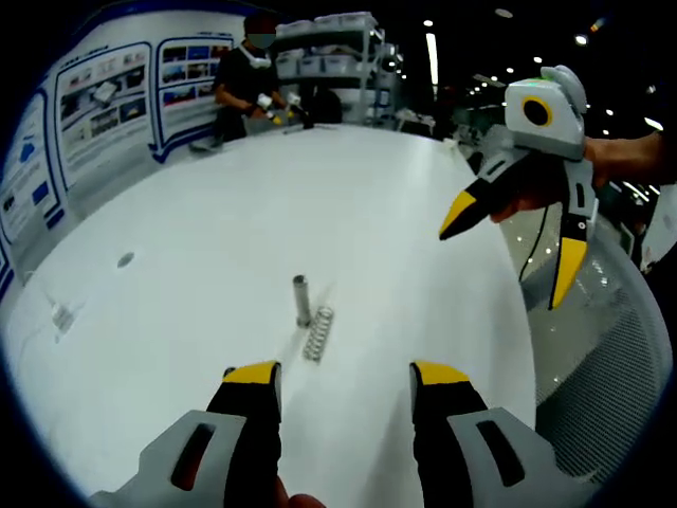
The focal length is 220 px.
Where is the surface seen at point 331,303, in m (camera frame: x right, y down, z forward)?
(-0.011, 0.045, 0.225)

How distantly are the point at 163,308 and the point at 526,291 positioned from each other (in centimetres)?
47.9

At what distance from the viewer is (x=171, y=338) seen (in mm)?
170

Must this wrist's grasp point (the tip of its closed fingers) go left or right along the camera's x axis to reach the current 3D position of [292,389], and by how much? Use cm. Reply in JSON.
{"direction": "left", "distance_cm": 4.3}

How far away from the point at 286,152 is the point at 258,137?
1.593 feet

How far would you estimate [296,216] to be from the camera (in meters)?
0.354

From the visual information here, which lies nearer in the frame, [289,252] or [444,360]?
[444,360]

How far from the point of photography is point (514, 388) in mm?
143

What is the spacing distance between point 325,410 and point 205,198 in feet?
1.511

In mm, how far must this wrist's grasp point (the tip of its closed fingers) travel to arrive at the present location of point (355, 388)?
62

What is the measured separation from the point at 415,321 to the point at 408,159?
67.8 centimetres

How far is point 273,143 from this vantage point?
84.4cm

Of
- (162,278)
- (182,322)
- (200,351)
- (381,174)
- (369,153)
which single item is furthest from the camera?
(369,153)

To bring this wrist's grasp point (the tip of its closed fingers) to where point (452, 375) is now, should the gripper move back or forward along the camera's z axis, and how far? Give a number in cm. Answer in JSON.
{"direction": "back", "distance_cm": 3.1}

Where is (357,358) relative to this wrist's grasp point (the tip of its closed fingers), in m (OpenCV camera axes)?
(0.009, 0.026, 0.064)

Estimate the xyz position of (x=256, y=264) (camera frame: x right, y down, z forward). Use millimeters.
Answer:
(-105, 6, 263)

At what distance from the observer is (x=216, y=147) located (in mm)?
729

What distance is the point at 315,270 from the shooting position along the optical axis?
10.28 inches

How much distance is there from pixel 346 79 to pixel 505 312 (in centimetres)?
235.8

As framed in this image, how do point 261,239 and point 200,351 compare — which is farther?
point 261,239

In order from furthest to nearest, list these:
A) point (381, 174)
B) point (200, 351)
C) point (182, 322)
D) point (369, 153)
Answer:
point (369, 153) → point (381, 174) → point (182, 322) → point (200, 351)

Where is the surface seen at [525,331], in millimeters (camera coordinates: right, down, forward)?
(219, 87, 193)

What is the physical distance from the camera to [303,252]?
0.936ft

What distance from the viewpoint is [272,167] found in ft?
1.843

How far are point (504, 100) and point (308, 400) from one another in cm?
722.5

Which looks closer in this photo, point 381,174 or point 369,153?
point 381,174

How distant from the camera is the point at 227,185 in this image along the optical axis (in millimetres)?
463
